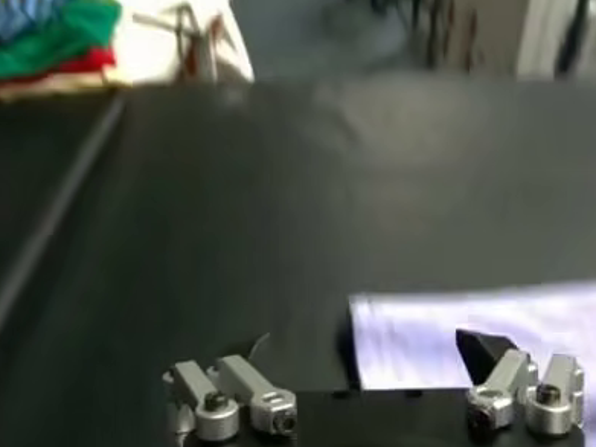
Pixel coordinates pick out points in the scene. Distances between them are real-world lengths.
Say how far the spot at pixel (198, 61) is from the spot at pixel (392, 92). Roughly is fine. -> 69 cm.
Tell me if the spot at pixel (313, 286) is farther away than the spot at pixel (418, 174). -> Nope.
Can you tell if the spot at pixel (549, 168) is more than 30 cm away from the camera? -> Yep.
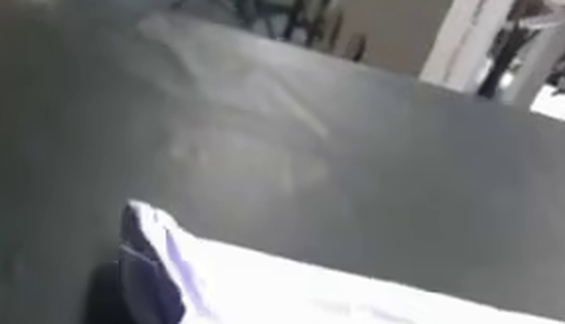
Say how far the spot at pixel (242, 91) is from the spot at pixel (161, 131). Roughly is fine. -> 11 cm.
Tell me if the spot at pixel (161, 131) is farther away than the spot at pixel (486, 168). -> Nope.
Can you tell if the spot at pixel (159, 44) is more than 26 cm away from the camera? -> Yep.
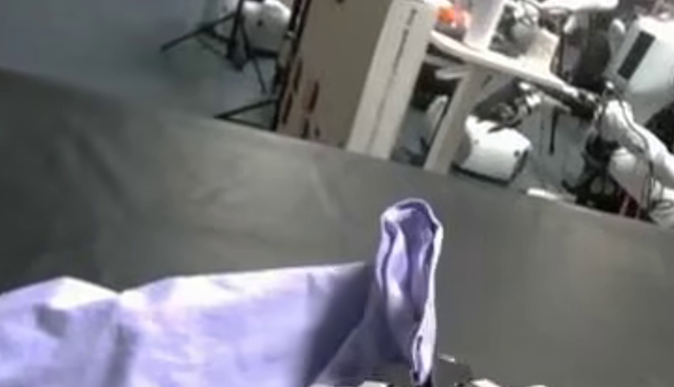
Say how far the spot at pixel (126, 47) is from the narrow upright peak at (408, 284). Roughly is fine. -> 308 cm.
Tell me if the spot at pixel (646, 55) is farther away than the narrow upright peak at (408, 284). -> Yep.
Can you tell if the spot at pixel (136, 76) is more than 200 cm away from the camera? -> Yep.
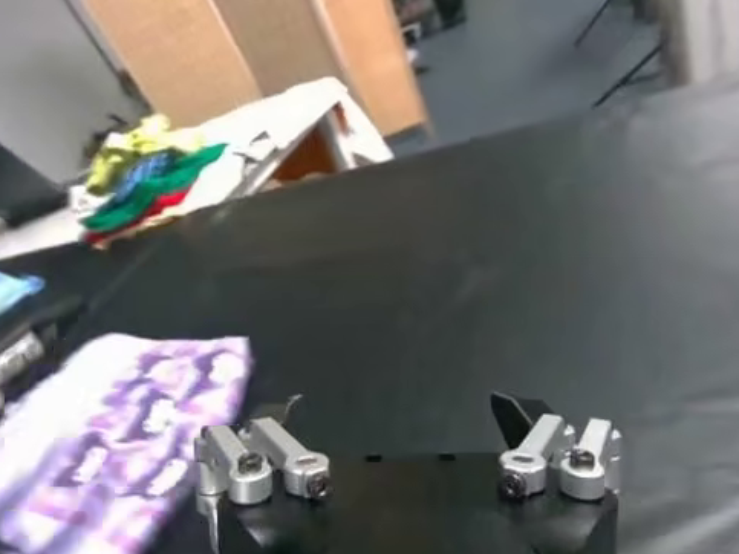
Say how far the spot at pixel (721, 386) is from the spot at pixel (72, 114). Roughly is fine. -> 424 cm.
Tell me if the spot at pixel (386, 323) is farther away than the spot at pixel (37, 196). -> Nope.
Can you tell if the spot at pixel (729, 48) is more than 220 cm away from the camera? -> Nope.
